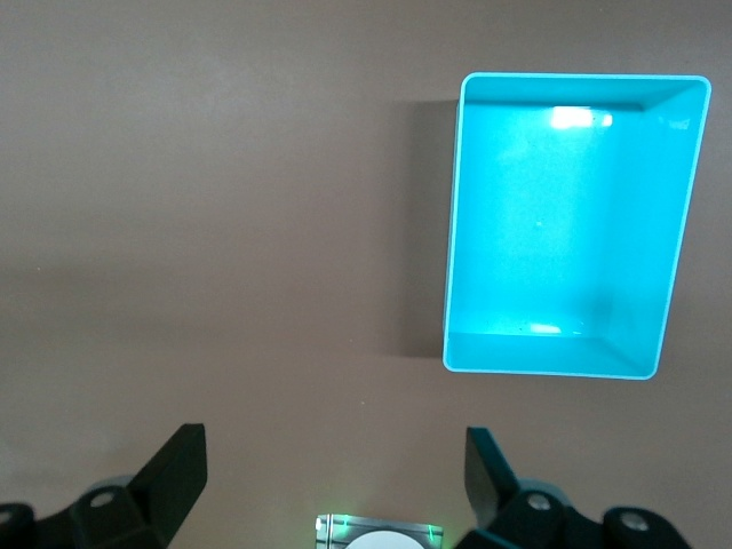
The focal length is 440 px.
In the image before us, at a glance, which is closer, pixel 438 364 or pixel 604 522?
pixel 604 522

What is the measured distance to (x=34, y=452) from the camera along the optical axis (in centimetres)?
69.1

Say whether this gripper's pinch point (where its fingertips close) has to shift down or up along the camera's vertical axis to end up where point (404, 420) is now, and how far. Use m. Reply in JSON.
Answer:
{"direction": "down", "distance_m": 0.148}

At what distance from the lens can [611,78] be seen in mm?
422

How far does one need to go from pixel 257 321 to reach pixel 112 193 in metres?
0.259

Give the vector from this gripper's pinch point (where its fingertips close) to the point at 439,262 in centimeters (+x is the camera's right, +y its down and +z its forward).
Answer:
(10.4, -7.8, 41.8)

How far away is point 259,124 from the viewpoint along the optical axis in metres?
0.557

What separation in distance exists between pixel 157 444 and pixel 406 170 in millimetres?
552

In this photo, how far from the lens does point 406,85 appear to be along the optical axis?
1.757ft

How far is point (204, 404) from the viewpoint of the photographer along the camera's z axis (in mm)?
653

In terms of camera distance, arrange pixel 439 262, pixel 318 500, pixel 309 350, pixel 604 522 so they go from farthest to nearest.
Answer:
1. pixel 318 500
2. pixel 309 350
3. pixel 439 262
4. pixel 604 522

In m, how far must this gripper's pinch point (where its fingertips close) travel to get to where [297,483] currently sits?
0.579

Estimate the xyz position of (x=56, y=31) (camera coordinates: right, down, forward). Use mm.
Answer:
(-388, -305, 547)

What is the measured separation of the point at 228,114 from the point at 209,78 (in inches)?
1.90

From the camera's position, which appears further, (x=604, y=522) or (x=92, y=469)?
(x=92, y=469)

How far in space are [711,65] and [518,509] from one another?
622mm

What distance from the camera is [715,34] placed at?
0.502 meters

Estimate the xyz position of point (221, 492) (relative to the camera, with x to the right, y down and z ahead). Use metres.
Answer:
(-0.230, 0.338, 0.687)

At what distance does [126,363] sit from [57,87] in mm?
381

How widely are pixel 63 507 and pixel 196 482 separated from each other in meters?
0.783

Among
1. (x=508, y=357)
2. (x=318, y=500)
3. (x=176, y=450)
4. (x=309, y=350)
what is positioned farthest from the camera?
(x=318, y=500)

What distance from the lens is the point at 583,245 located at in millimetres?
563

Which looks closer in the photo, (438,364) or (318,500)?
(438,364)

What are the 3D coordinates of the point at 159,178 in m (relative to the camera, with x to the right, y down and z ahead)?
(-0.276, -0.128, 0.580)

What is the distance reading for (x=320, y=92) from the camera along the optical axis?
0.543m

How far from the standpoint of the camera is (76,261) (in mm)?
614

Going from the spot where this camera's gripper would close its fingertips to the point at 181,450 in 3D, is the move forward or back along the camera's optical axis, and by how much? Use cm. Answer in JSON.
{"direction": "back", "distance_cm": 3.4}
